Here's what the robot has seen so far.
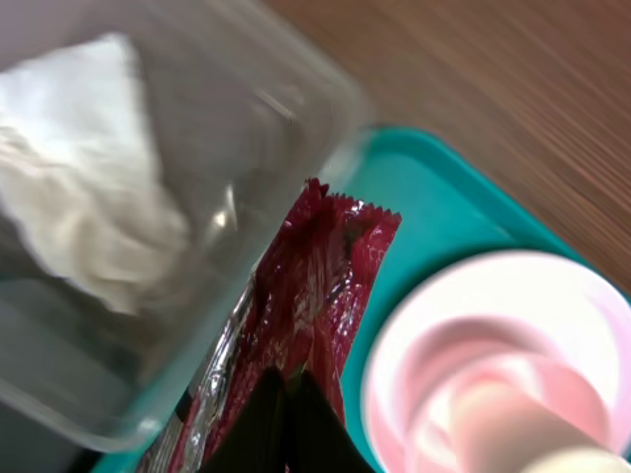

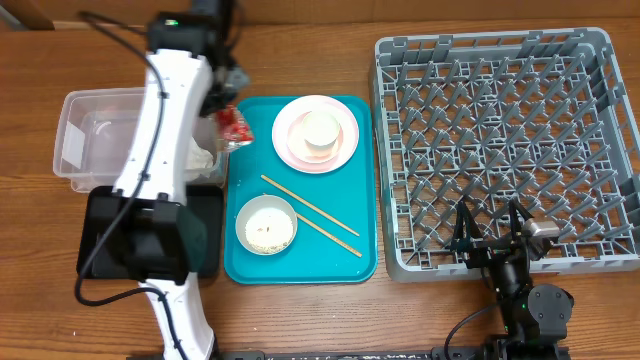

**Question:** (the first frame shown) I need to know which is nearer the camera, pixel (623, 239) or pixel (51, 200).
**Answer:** pixel (51, 200)

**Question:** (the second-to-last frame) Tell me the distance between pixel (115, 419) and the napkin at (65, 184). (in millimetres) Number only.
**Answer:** 161

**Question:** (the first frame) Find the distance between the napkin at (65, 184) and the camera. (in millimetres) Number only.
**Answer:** 215

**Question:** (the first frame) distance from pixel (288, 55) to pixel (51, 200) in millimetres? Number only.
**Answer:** 156

